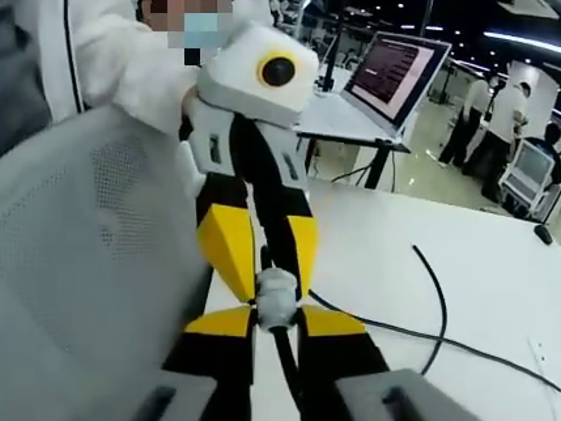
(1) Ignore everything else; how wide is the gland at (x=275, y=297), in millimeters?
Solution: Around 19 mm, I'd say.
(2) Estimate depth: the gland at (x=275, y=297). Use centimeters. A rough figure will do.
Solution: I'd estimate 12 cm.
